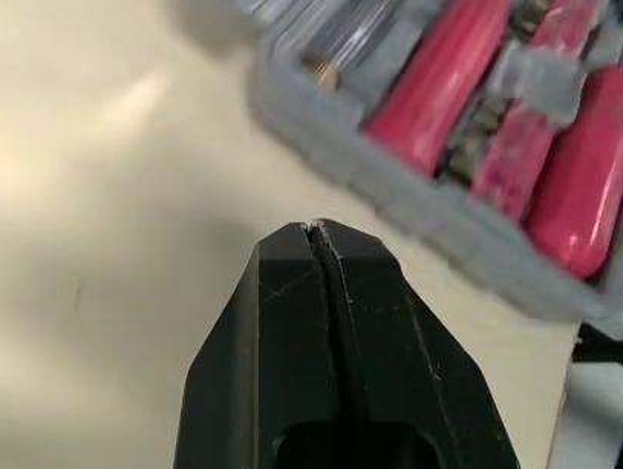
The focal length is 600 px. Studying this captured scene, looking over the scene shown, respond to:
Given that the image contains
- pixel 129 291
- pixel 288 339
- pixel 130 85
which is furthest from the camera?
pixel 130 85

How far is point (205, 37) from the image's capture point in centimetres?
17.1

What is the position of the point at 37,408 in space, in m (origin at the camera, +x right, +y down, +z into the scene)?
(-0.054, 0.034, 0.117)

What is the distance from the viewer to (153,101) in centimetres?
15.8

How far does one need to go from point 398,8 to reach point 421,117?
0.163 feet

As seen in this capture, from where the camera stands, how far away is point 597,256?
17.6 centimetres

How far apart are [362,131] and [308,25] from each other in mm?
40

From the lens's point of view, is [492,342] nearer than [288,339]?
No

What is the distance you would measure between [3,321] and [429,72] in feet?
0.45

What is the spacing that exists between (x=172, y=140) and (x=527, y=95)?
0.387 ft

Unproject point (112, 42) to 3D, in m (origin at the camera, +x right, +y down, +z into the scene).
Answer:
(-0.055, -0.053, 0.160)

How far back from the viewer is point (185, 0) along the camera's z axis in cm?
17.4

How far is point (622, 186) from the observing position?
0.630 ft

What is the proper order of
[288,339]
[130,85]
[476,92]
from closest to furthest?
1. [288,339]
2. [130,85]
3. [476,92]

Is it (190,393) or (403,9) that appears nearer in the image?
(190,393)

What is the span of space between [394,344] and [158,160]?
102 millimetres

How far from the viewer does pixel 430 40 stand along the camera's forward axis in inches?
7.69

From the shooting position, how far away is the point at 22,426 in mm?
115

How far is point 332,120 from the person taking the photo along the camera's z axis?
0.521 feet

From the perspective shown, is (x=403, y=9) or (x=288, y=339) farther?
(x=403, y=9)

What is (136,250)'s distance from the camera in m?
0.14

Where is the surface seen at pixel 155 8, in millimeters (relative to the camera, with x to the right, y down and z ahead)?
(-45, -66, 169)

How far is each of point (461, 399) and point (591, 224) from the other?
131 mm
